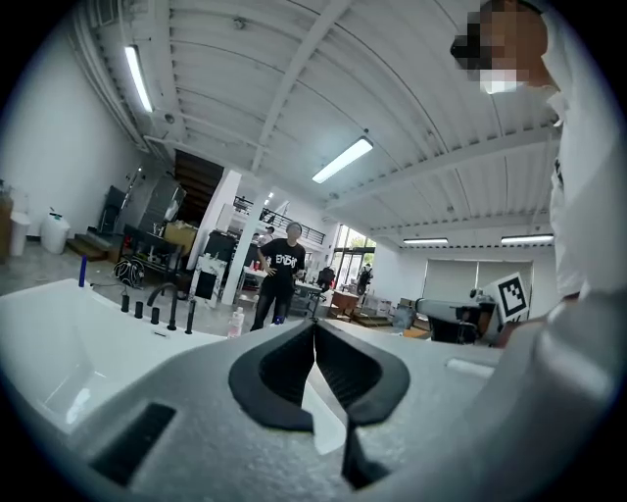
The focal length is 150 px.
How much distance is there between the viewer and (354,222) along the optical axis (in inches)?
168.59

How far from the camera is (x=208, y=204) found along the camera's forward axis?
11.820 feet

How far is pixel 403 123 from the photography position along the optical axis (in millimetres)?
1242

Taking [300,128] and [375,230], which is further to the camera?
[375,230]

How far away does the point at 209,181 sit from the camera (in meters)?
3.094

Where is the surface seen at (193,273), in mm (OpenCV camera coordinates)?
(-2474, 516, 2534)

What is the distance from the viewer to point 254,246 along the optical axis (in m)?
3.150

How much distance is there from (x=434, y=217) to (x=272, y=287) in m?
3.517

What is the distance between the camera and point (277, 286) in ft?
5.677

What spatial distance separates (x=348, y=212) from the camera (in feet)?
13.086

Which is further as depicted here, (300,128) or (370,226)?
(370,226)

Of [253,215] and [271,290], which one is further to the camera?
[253,215]

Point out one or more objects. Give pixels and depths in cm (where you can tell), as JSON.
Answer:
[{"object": "tub", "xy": [59, 343]}, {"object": "pinkish bottle", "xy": [237, 323], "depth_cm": 74.0}]

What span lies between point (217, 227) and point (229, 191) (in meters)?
1.072

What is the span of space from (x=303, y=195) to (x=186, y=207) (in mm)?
3441

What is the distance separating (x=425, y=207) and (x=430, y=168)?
1.292 m

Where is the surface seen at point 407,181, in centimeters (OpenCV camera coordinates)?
(139.9, -99.5, 190.4)

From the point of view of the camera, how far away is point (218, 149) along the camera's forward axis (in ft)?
7.839
